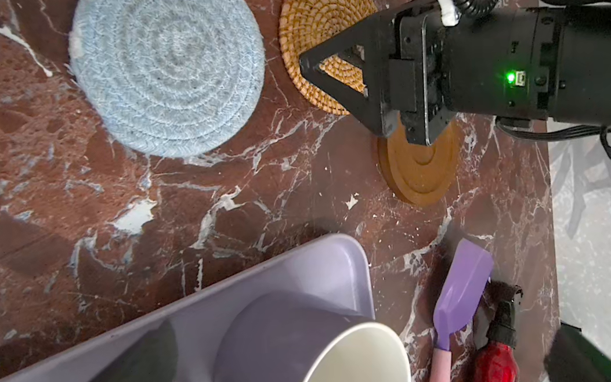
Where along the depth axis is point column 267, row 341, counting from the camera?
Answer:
9.1in
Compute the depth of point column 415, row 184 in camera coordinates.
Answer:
13.9in
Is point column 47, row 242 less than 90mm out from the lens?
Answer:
No
